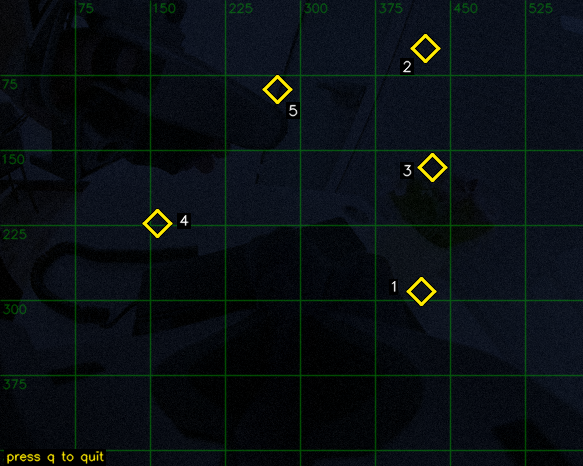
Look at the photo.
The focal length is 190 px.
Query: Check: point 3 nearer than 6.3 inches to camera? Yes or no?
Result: No
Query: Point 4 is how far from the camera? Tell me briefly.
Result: 9.0 inches.
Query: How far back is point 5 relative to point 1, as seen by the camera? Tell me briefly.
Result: 33.2 inches farther.
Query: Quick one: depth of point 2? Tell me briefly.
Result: Roughly 11.8 inches from the viewpoint.
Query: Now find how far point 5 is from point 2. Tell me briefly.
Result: Best guess: 42.5 inches.
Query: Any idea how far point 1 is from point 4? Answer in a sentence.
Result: The distance is about 16.2 inches.
